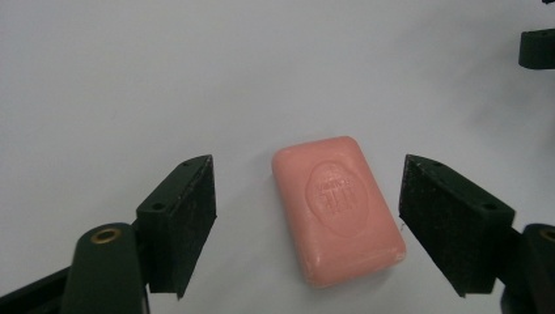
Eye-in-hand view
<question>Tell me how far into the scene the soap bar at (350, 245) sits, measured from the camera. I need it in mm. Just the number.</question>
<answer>137</answer>
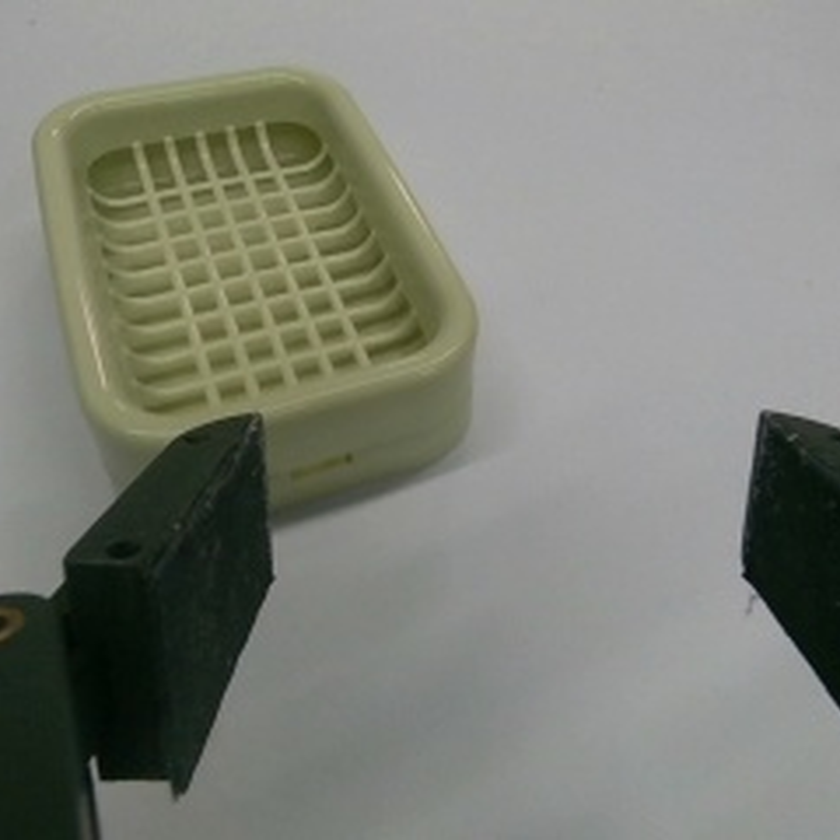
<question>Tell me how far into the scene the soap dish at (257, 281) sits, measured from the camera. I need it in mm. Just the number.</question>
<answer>190</answer>
